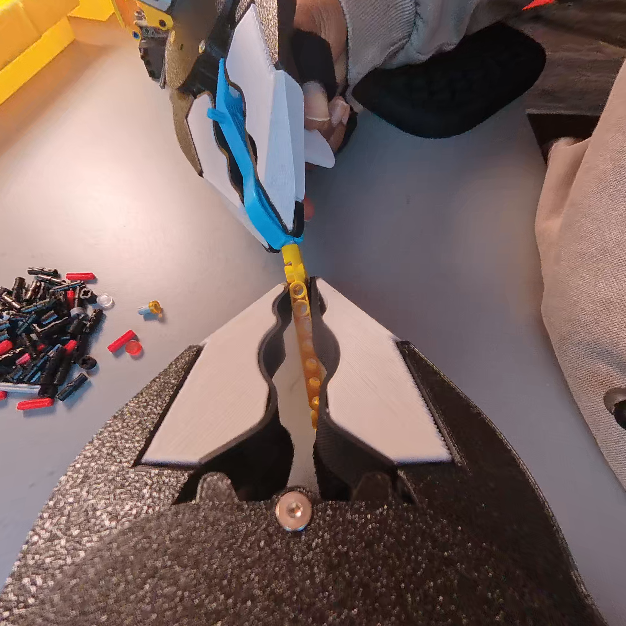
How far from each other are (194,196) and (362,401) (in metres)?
0.212

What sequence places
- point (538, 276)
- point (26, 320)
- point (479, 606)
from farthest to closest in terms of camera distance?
point (538, 276) → point (26, 320) → point (479, 606)

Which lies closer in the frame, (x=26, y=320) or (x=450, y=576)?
(x=450, y=576)

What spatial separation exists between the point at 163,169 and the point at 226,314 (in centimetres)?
14.0

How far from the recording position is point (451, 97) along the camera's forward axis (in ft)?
0.847

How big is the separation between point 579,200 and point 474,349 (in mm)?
91

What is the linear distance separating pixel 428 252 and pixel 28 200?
291 millimetres

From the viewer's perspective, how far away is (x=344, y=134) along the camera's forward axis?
237mm

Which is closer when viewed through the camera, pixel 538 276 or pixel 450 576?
pixel 450 576

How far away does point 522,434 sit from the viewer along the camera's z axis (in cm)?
16.5

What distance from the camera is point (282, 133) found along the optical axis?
0.127 m

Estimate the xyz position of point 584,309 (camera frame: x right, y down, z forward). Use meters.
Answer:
(0.136, -0.002, 0.159)

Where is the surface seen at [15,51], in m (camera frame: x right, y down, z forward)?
(-0.246, -0.215, 0.248)

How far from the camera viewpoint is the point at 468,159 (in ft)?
0.837

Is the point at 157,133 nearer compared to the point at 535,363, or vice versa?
the point at 535,363

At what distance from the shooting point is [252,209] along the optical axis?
0.428ft

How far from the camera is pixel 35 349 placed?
0.537ft

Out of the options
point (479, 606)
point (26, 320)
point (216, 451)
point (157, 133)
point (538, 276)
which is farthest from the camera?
point (157, 133)

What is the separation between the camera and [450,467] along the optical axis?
6.4cm

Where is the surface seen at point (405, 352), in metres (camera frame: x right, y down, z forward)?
(0.027, 0.012, 0.093)

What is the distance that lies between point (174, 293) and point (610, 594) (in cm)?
26.1

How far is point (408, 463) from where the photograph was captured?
2.52 inches

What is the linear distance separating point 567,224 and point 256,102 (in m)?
0.169
